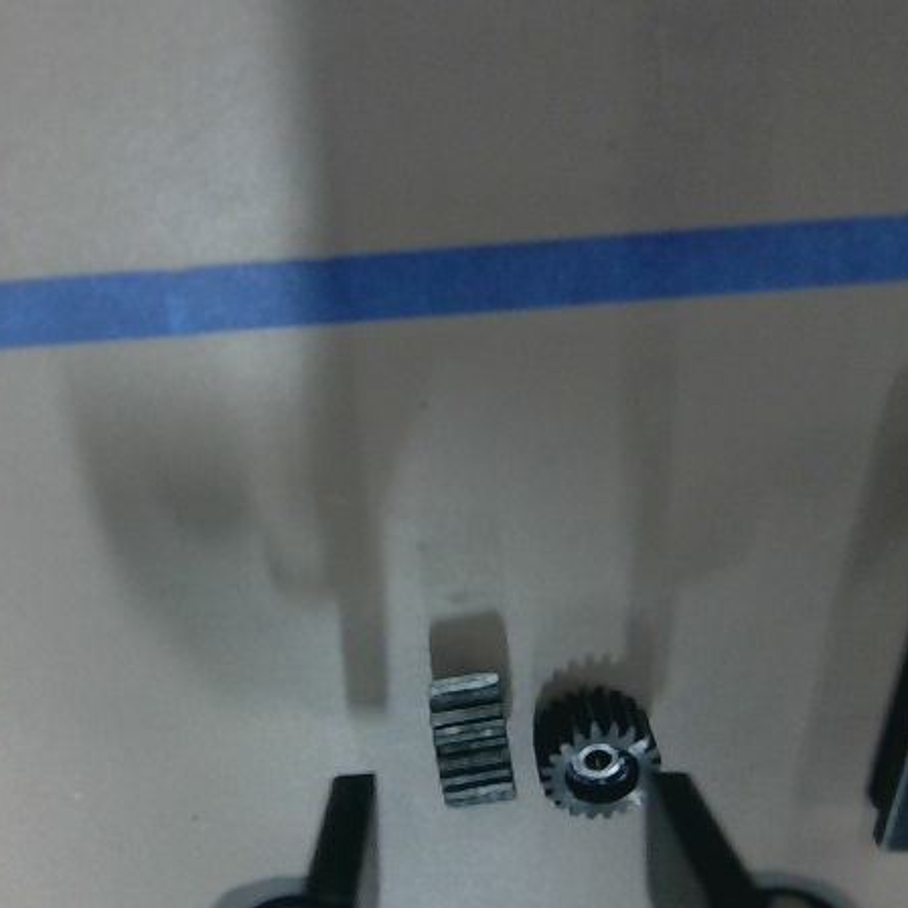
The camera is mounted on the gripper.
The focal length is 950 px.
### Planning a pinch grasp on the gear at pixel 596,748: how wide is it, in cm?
2.1 centimetres

